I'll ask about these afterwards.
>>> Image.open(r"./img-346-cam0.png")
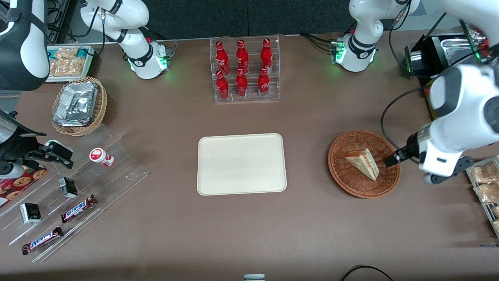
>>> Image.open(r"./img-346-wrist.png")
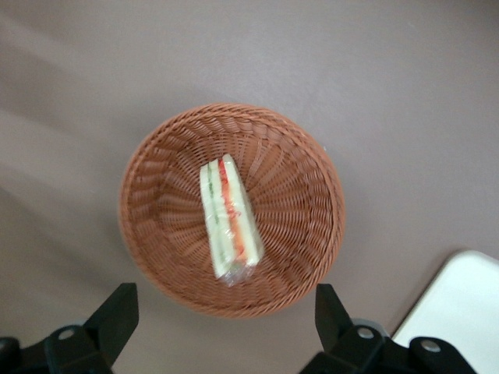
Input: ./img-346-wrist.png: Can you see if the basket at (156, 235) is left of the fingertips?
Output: Yes
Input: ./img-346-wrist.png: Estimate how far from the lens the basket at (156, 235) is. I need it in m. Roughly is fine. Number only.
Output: 0.44
